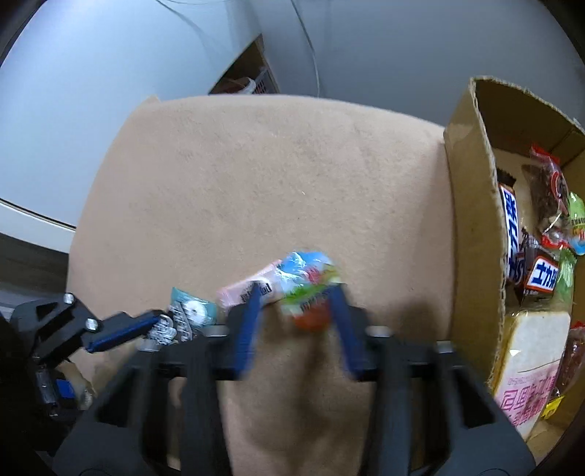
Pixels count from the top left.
### The point at <433, 77> vs the tan cloth at pixel <274, 175>: is the first one nearer the camera? Write 1 for yes and 0 for no.
0

### Which one's further back, the teal packet at pixel <193, 311> or the open cardboard box at pixel <471, 219>?
The teal packet

### How far from the camera would you say the point at <404, 137> is?
139 mm

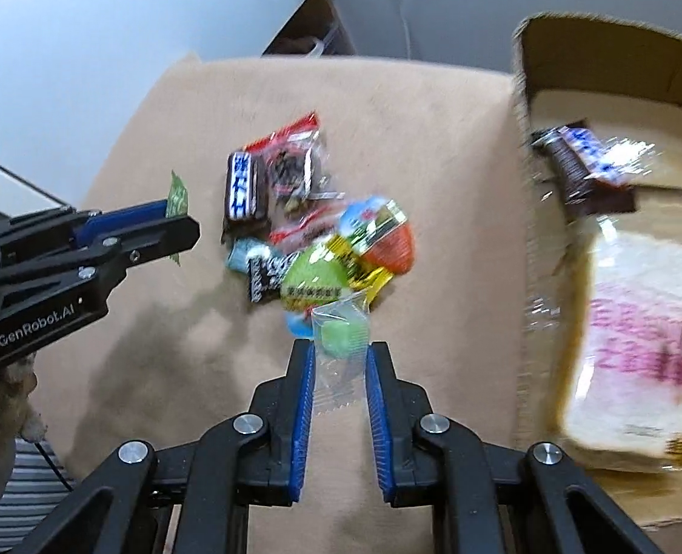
### The point at <207, 155> vs the point at <293, 294>: is the first one nearer the camera? Write 1 for yes and 0 for no.
0

### Which one's further back, the point at <528, 440> or the point at <322, 254>?
The point at <322, 254>

### How far from the camera would you say the point at <373, 253> is?
201 mm

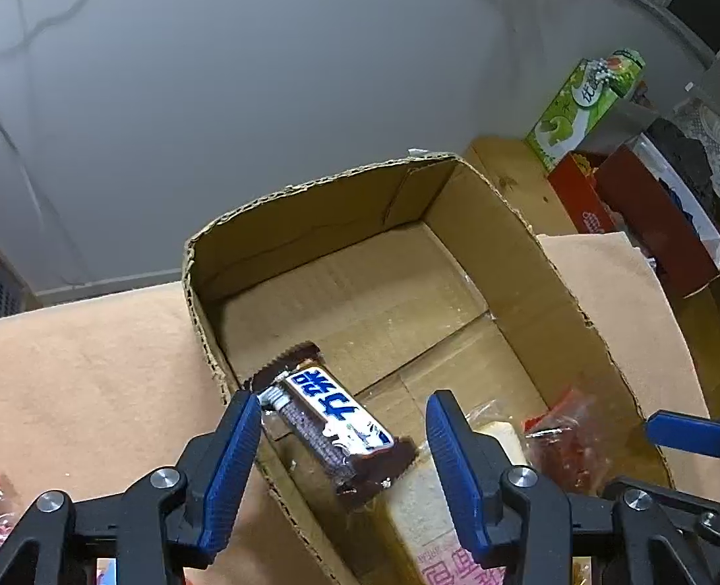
### The open cardboard box at pixel <484, 200> vs the green carton at pixel <583, 108>: is the first one nearer the camera? Write 1 for yes and 0 for no.
1

### Which one's further back, the dark dried fruit at pixel <566, 441> or the point at <113, 32>?
The point at <113, 32>

### How far from the camera would you say the point at <7, 217> is?
514 mm

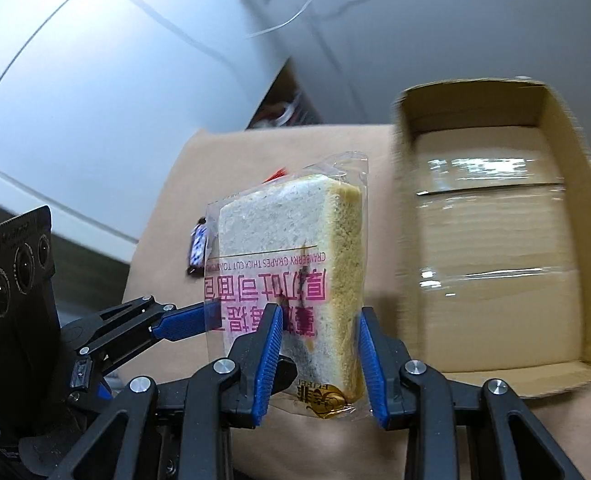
### The point at <213, 186> vs the open cardboard box at pixel <501, 247>: is the first one nearer the camera? Write 1 for yes and 0 for no.
0

### Which one's further back, the bread at pixel <296, 274> or the point at <225, 64>?
The point at <225, 64>

### How far from the camera would you say the point at <485, 445> is?
43 mm

